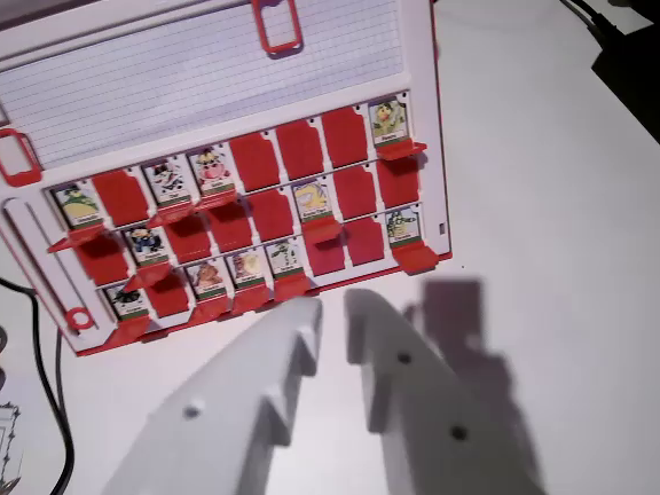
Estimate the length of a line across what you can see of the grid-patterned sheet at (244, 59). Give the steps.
Real size ~ 24.2 cm
Edges: (11, 121), (395, 19)
Apparent size = sqrt((395 - 11)**2 + (121 - 19)**2) = 397 px
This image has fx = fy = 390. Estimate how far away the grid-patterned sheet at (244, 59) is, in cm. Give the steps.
Distance = focal length * real size / apparent size = 390 * 24.2 / 397 = 23.8 cm
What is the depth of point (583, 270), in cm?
30.8
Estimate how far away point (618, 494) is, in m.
0.259
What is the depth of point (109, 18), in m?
0.226
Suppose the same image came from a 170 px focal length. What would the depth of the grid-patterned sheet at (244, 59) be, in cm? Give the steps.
Distance = focal length * real size / apparent size = 170 * 24.2 / 397 = 10.4 cm
